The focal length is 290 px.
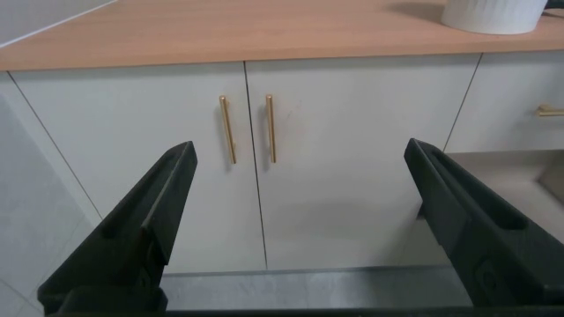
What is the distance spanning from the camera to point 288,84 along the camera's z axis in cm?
48.3

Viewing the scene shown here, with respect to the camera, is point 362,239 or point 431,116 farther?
point 362,239

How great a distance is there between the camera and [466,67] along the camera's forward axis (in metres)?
0.48

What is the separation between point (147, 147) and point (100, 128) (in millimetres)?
88

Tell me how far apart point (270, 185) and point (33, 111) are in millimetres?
459

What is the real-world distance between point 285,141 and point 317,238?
0.34 m

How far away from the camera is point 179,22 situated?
0.62 meters

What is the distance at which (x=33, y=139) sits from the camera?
20.93 inches

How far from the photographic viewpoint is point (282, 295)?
2.970ft

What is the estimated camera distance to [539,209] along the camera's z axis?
71.8 cm

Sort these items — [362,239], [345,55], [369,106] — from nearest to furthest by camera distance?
[345,55]
[369,106]
[362,239]

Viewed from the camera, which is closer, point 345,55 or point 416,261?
point 345,55

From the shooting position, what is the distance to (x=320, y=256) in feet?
2.75

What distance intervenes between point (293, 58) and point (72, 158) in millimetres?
476

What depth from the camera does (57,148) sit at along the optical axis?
0.55 m

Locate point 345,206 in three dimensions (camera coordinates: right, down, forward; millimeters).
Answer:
(159, 110, 701)

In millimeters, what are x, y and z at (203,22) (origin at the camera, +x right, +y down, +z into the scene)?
(-171, -306, 621)

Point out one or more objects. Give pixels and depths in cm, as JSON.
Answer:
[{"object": "double cabinet doors", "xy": [256, 168], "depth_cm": 60.4}]
